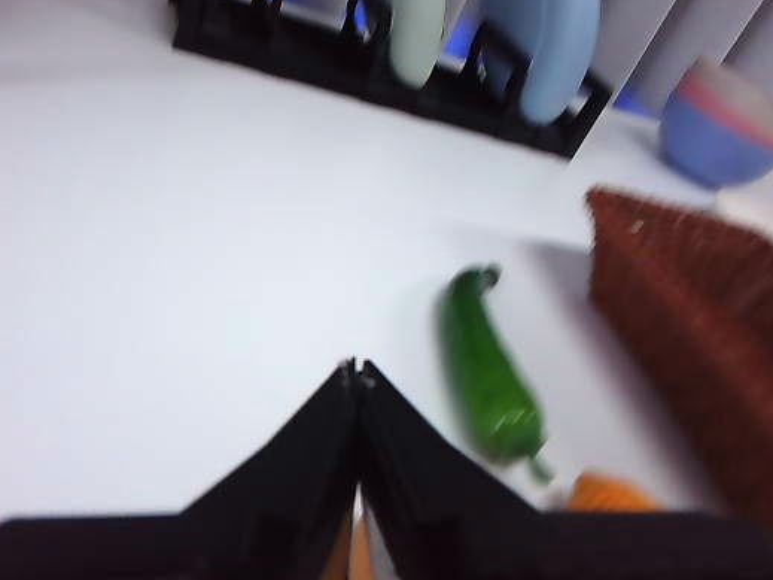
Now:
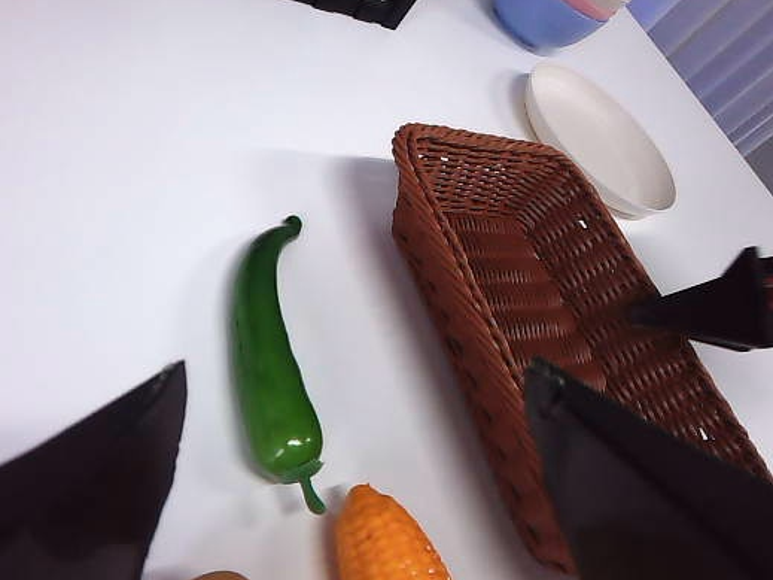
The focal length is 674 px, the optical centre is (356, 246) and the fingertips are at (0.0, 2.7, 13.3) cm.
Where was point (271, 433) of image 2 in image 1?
[489, 403]
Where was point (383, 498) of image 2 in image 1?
[617, 477]
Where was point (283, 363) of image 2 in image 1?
[497, 349]
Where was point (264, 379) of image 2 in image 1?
[478, 356]
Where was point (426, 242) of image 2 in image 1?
[631, 276]
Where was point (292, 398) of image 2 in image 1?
[508, 373]
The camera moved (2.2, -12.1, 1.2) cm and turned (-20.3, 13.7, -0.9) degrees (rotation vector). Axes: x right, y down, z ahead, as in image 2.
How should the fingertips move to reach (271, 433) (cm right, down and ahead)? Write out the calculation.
Same point in image 1: (489, 403)
Lens distortion: small
Corrected for the turn = (489, 403) rotated by (20.3, -13.7, 0.9) degrees = (323, 160)
Shift in y = 160 - 433 = -273 px
Pixels from centre = 160 - 246 = -86 px
Depth = (focal length * move down - pixels from centre * move ahead) / shift = (674 * (-12.1) - (-86) * 1.2) / (-273) = (-8155.4 - (-103.2)) / (-273) = -8052.2 / (-273) = 29.5 cm
Right of the camera = (x - centre x) * depth / focal length = (271 - 356) * 29.5 / 674 = -3.7 cm
Down from the camera = (y - centre y) * depth / focal length = (433 - 246) * 29.5 / 674 = 8.2 cm
Offset = (right, down, depth) - fingertips = (-3.7, 8.2, 29.5) - (0.0, 2.7, 13.3) = (-3.7, 5.5, 16.2) cm
Would the fingertips close on that exact spot? no
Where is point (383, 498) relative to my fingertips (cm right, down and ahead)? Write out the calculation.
Same point in image 1: (617, 477)
Lens distortion: small
Corrected for the turn = (617, 477) rotated by (20.3, -13.7, 0.9) degrees = (433, 225)
Shift in y = 225 - 498 = -273 px
Pixels from centre = 225 - 246 = -21 px
Depth = (focal length * move down - pixels from centre * move ahead) / shift = (674 * (-12.1) - (-21) * 1.2) / (-273) = (-8155.4 - (-25.2)) / (-273) = -8130.2 / (-273) = 29.8 cm
Right of the camera = (x - centre x) * depth / focal length = (383 - 356) * 29.8 / 674 = 1.2 cm
Down from the camera = (y - centre y) * depth / focal length = (498 - 246) * 29.8 / 674 = 11.1 cm
Offset = (right, down, depth) - fingertips = (1.2, 11.1, 29.8) - (0.0, 2.7, 13.3) = (1.2, 8.4, 16.5) cm
Would the fingertips close on that exact spot? no
